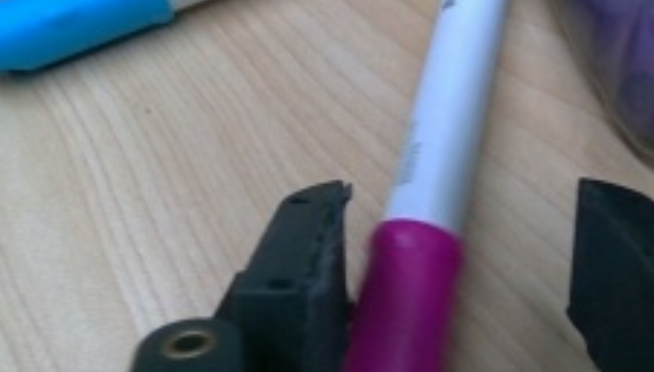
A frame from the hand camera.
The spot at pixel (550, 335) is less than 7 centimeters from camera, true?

No.

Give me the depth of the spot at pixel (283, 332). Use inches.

Around 2.7 inches.

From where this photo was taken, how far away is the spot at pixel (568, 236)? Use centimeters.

Around 11.7 centimeters.

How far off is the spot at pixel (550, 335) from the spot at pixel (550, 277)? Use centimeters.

Around 1.1 centimeters.

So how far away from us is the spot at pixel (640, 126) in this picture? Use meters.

Around 0.115 meters.

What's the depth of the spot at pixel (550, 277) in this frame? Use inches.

Around 4.5 inches.

